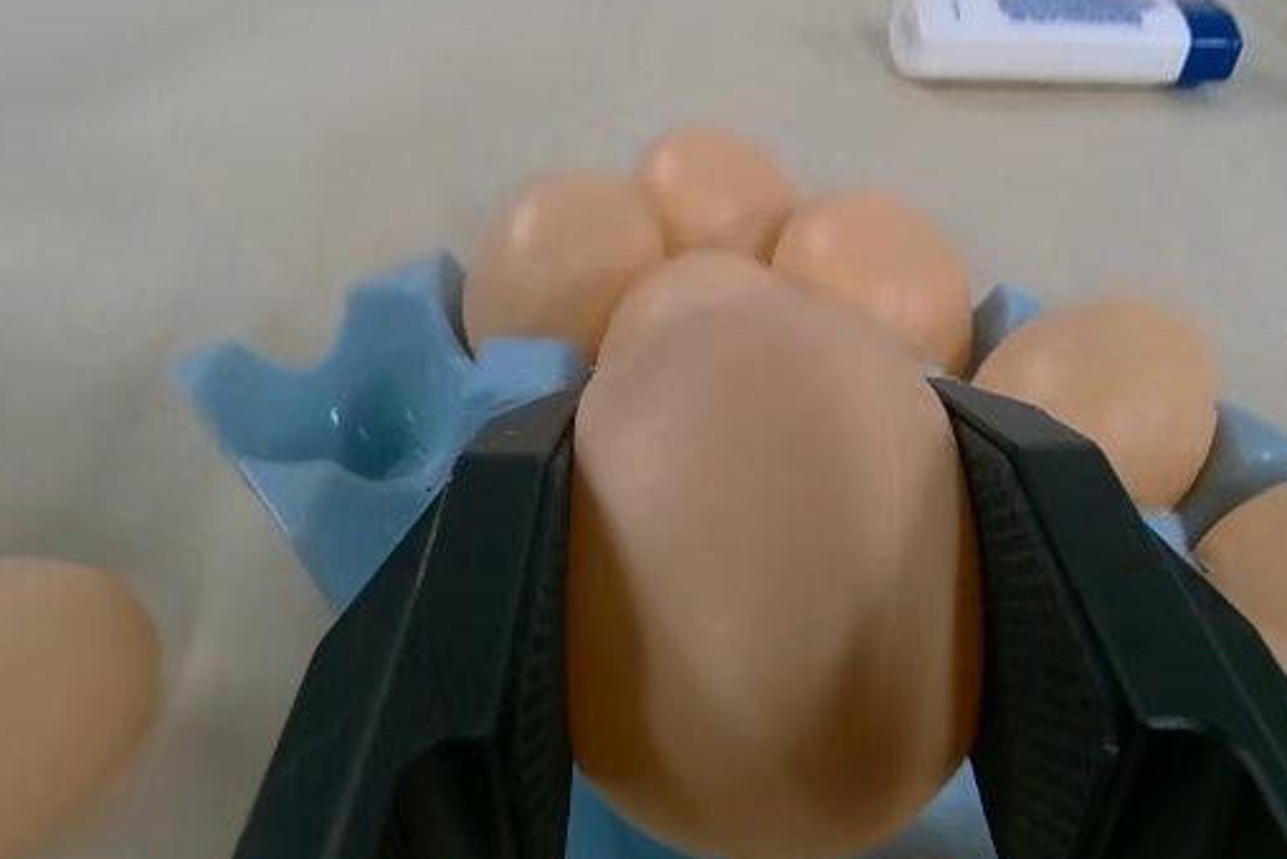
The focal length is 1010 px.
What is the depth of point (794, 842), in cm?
7.4
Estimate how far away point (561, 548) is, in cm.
7.5
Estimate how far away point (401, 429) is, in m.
0.21
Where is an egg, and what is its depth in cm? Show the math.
Pixel: (31, 655)
Opposite edges: (31, 561), (31, 845)
Span in the image = 845 - 561 = 284 px
True span: about 4.1 cm
Depth = focal length * true span / span in the image = 1010 * 4.1 / 284 = 14.6 cm
